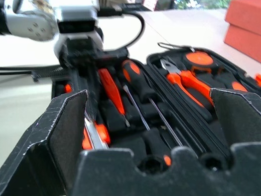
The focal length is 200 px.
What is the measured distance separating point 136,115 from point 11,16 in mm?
216

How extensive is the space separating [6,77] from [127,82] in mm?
205

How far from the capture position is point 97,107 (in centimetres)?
23.5

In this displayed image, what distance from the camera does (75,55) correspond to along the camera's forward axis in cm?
22.3

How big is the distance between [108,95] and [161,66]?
126 millimetres

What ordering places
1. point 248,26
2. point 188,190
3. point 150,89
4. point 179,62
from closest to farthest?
point 188,190 < point 150,89 < point 179,62 < point 248,26

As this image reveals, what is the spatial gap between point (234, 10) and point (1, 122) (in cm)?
50.5

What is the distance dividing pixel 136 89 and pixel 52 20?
0.155m

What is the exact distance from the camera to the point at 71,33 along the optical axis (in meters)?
0.218

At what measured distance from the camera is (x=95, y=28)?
0.218 metres

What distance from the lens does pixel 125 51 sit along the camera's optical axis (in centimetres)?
28.8

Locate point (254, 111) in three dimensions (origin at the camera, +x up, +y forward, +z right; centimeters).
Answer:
(-0.5, 6.6, 4.3)

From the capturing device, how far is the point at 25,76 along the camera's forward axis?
1.095 feet

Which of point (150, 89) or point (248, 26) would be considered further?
point (248, 26)

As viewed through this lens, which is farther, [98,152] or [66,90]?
[66,90]

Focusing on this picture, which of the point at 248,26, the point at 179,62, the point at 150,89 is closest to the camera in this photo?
the point at 150,89

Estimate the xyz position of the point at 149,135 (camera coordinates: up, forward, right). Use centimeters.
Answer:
(-4.2, 21.8, 2.1)

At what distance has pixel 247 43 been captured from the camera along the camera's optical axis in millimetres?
429

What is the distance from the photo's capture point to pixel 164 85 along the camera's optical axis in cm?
28.4

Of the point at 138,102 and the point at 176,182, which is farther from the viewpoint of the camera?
the point at 138,102

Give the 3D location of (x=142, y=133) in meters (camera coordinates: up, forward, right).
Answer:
(-0.040, 0.227, 0.014)

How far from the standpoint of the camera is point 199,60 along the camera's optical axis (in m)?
0.333

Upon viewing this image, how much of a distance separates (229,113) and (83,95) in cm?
6.9
